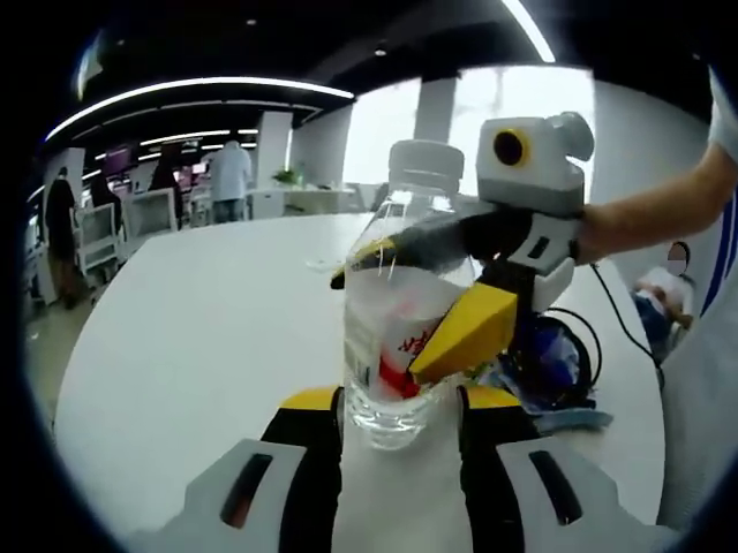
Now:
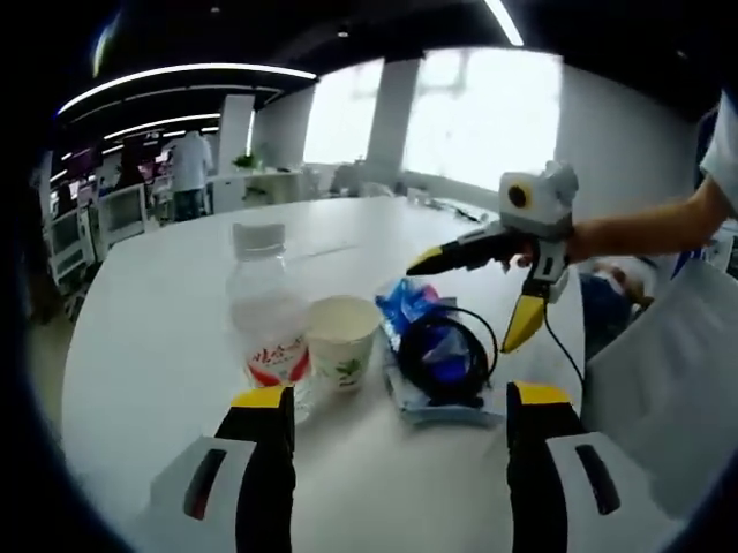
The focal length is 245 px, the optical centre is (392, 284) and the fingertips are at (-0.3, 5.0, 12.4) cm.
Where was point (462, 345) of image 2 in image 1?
[571, 348]
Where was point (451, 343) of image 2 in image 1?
[560, 346]
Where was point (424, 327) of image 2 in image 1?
[533, 329]
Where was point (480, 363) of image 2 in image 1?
[586, 367]
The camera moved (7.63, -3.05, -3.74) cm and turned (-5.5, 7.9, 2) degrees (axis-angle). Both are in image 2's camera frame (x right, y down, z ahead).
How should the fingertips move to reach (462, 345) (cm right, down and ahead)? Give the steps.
In image 1: (571, 348)
Lens distortion: too large to triangulate
Depth: about 26.6 cm
Right of the camera: about 8.0 cm
Down from the camera: about 7.0 cm
From the fingertips = (right, down, depth) - fingertips = (8.0, 7.0, 26.6) - (-0.3, 5.0, 12.4) = (8.3, 2.0, 14.2) cm
Between the fingers? no
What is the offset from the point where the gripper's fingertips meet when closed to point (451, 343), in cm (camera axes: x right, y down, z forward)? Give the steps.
In image 1: (560, 346)
Lens distortion: too large to triangulate
Depth: about 26.4 cm
Right of the camera: about 6.6 cm
Down from the camera: about 6.7 cm
From the fingertips = (right, down, depth) - fingertips = (6.6, 6.7, 26.4) - (-0.3, 5.0, 12.4) = (6.9, 1.7, 14.0) cm
Between the fingers? no
